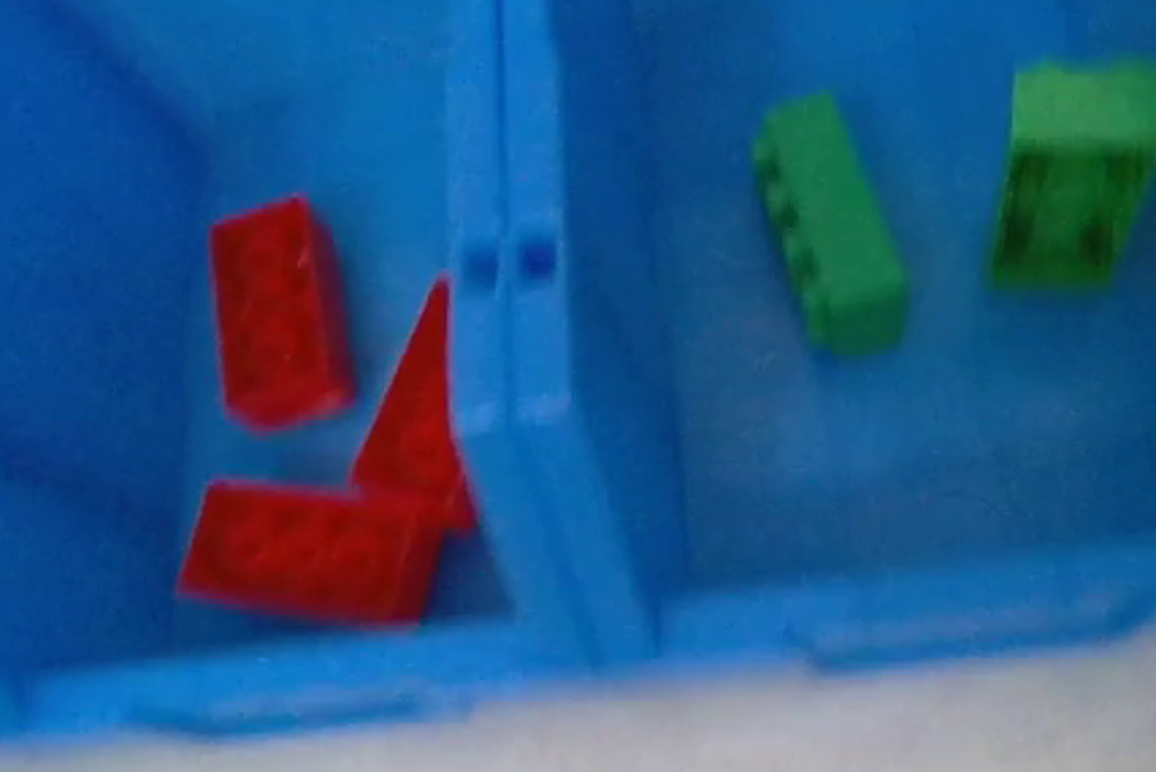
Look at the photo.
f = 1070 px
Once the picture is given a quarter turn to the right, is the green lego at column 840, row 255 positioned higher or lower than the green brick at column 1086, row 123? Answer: Higher.
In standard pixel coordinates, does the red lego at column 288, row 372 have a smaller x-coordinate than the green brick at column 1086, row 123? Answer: Yes.
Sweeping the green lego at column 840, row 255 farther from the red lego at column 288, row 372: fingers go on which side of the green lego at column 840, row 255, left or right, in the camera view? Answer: Left.
